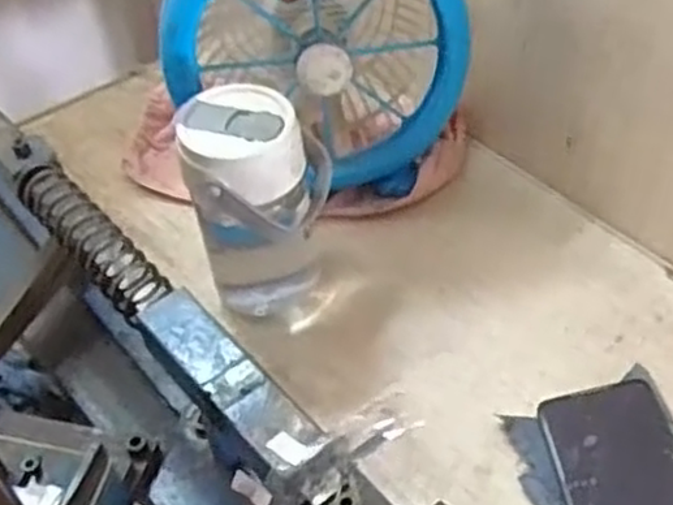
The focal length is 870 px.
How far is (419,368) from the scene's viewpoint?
24.40 inches

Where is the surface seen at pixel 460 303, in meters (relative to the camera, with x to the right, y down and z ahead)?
(0.096, 0.040, 0.664)

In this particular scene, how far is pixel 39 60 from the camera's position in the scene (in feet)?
3.968

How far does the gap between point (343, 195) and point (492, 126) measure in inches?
6.05

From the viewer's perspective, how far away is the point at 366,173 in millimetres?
727

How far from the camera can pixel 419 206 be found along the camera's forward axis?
2.437ft

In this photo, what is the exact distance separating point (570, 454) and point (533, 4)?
1.137ft

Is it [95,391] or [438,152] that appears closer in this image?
[95,391]

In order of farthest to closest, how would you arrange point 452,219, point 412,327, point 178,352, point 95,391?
point 452,219 > point 412,327 > point 95,391 > point 178,352

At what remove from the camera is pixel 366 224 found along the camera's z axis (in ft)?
2.382

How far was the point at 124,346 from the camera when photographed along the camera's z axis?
1.881 feet

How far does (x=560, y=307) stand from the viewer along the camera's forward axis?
0.645m

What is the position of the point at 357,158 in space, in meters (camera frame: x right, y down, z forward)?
(0.019, -0.078, 0.727)

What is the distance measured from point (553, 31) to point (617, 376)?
0.892ft

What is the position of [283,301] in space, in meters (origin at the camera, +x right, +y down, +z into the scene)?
(-0.039, 0.038, 0.674)

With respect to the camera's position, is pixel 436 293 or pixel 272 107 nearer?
pixel 272 107

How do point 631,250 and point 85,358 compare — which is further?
point 631,250

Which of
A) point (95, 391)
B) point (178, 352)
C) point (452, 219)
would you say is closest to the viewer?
point (178, 352)

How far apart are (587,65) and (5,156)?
1.367 feet

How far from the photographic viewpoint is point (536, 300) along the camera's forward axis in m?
0.655

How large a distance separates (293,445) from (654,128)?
397 millimetres

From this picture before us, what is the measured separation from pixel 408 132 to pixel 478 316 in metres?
0.171

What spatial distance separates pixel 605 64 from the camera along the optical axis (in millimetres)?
646
